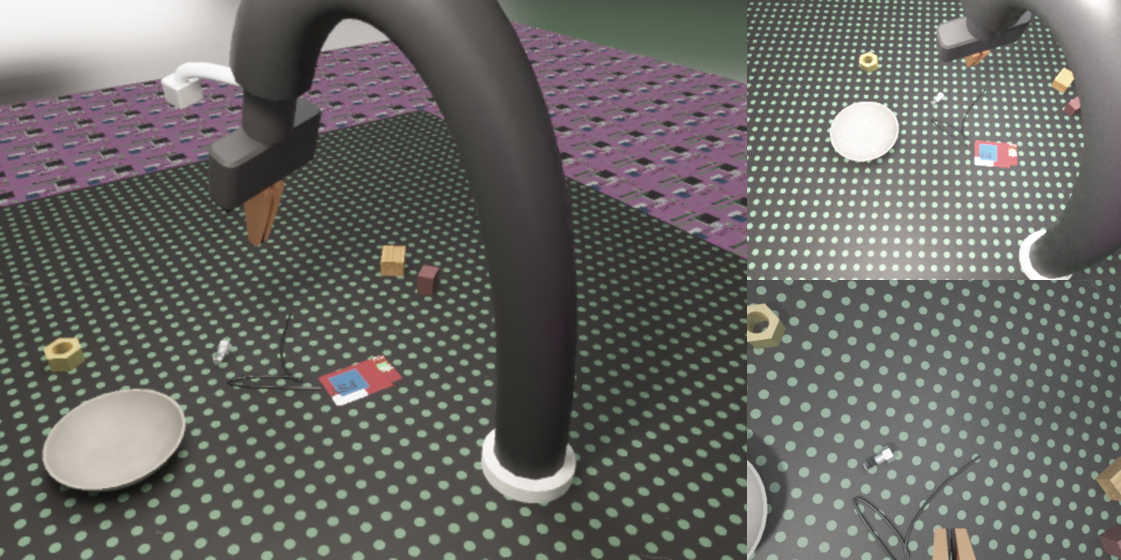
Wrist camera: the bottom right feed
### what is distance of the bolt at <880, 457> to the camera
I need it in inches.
11.6in

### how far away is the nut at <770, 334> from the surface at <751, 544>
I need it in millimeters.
206mm

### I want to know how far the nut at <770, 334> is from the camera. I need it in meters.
0.285m

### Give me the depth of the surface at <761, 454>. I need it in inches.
11.3in

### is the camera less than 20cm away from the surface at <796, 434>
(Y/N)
N

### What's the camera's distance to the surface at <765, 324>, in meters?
0.305m

